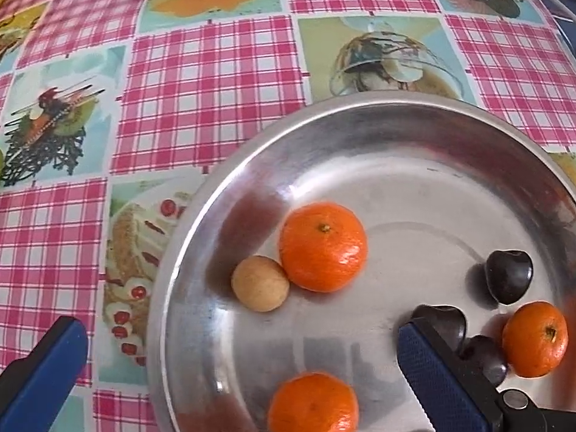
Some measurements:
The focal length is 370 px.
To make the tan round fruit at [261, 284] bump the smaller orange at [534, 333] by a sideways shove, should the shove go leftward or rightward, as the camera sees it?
rightward
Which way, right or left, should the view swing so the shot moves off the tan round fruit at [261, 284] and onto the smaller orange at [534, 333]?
right
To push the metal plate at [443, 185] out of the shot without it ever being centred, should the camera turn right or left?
left
